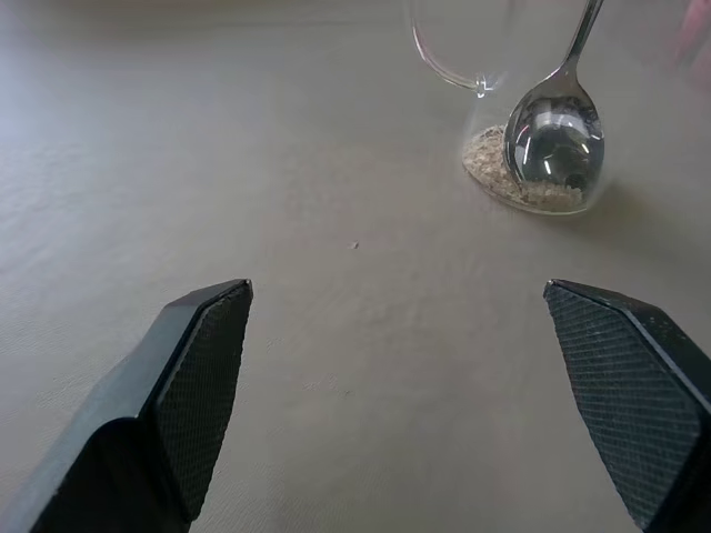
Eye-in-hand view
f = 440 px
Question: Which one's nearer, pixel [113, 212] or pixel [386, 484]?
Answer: Pixel [386, 484]

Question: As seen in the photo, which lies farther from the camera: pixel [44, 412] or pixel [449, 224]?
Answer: Pixel [449, 224]

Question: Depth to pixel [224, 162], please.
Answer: 17.4 cm

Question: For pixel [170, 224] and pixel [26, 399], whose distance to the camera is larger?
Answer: Pixel [170, 224]

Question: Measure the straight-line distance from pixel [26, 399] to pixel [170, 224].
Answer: 6.6 cm

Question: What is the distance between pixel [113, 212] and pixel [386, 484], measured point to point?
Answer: 12.4 cm

